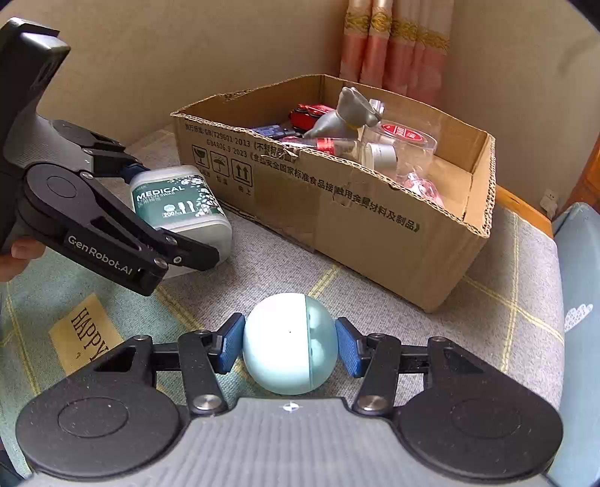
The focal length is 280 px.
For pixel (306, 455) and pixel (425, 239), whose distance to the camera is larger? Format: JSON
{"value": "pixel (425, 239)"}
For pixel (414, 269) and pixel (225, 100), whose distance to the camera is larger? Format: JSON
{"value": "pixel (225, 100)"}
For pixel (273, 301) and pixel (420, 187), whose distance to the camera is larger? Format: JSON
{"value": "pixel (420, 187)"}
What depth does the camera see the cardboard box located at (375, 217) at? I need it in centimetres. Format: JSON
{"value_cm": 15.1}
